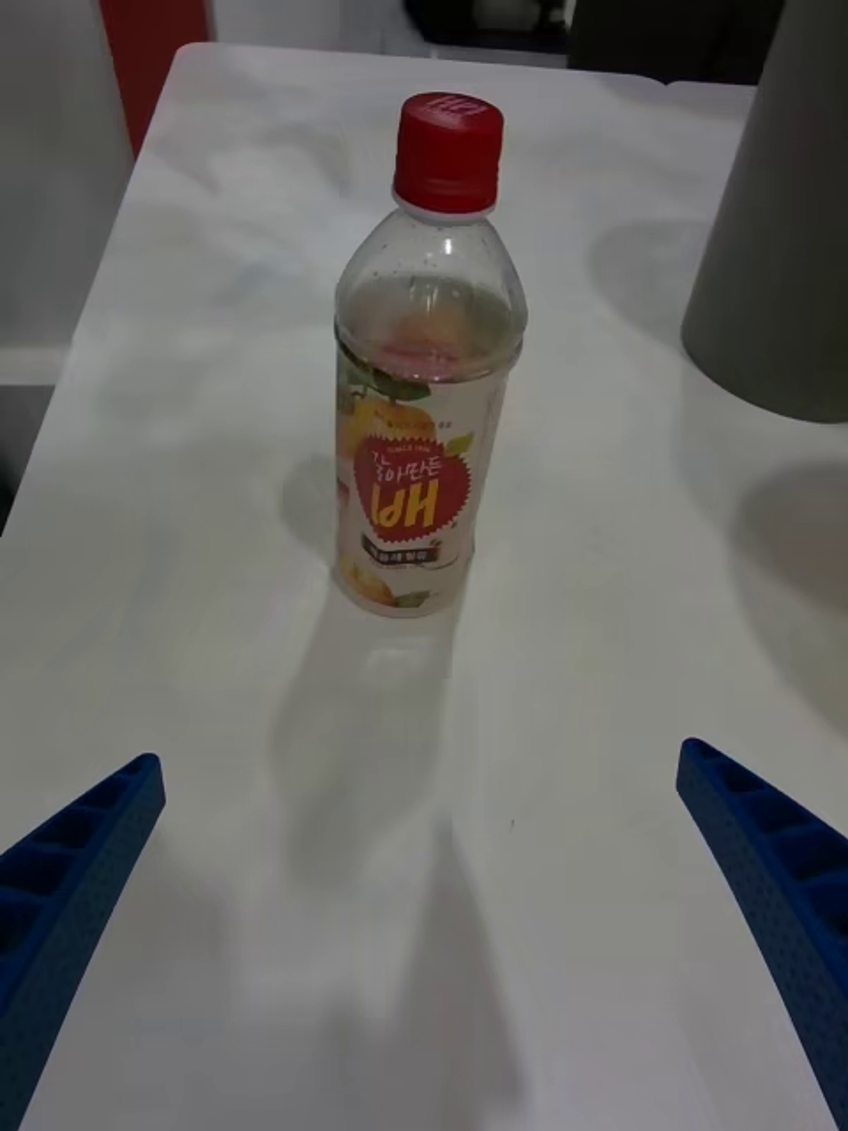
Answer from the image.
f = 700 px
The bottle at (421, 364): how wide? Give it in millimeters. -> 62 millimeters
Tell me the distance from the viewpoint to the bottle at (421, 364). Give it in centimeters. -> 22.5 centimeters
